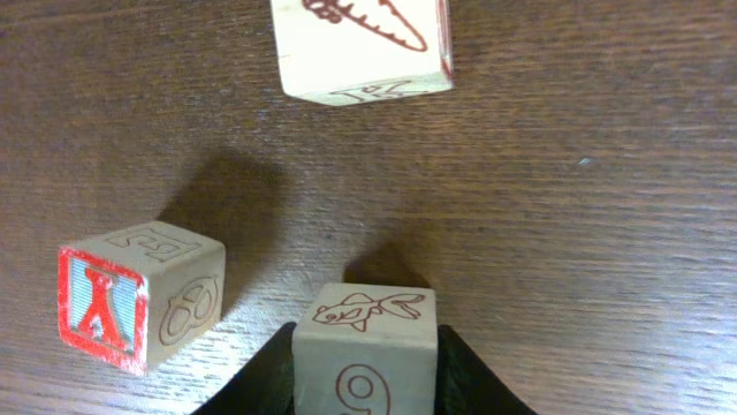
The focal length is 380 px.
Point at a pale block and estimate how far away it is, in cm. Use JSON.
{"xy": [364, 339], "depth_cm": 7.7}
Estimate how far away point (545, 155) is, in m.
0.088
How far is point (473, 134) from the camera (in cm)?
9.2
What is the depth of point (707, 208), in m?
0.081
